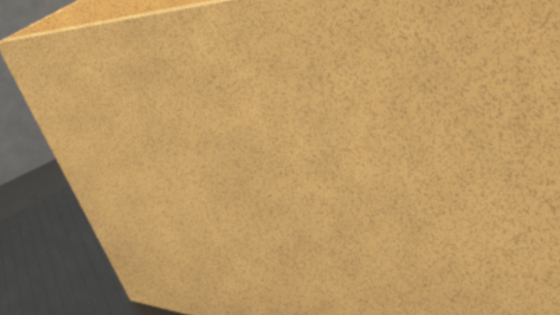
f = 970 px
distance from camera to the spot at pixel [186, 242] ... 63.2 cm.
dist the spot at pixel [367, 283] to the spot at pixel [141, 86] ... 17.6 cm.
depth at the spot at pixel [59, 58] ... 62.3 cm.
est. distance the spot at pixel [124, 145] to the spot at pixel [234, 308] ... 12.8 cm.
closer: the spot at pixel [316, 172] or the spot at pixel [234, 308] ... The spot at pixel [316, 172].
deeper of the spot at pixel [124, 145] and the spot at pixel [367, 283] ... The spot at pixel [124, 145].
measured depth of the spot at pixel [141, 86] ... 56.8 cm.
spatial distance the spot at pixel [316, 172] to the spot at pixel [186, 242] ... 16.9 cm.
